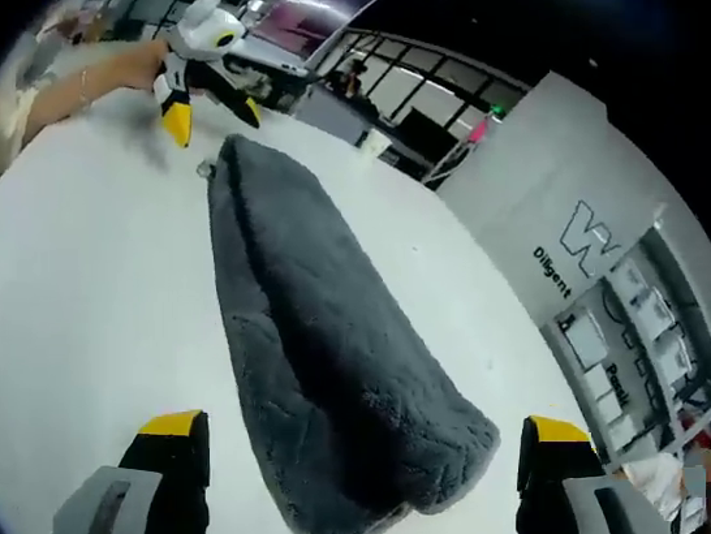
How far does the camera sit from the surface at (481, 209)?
2387 millimetres
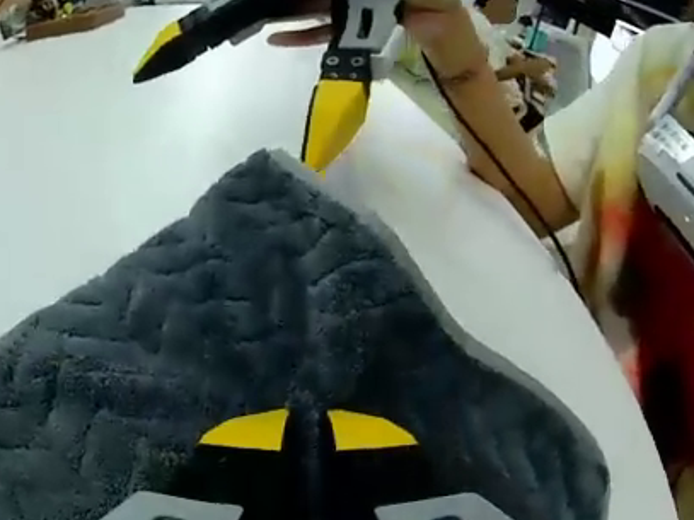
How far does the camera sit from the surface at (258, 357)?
112 millimetres
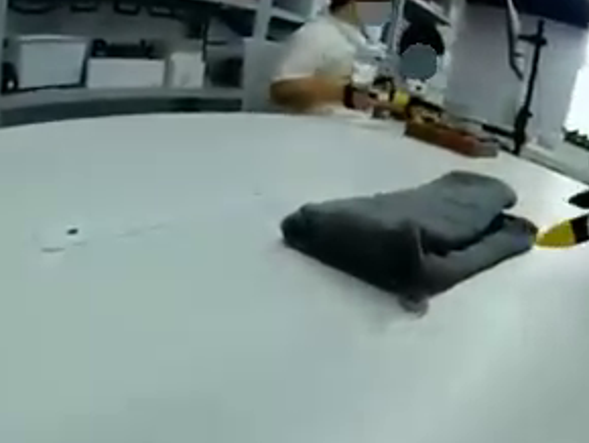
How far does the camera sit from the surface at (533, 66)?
1853 millimetres
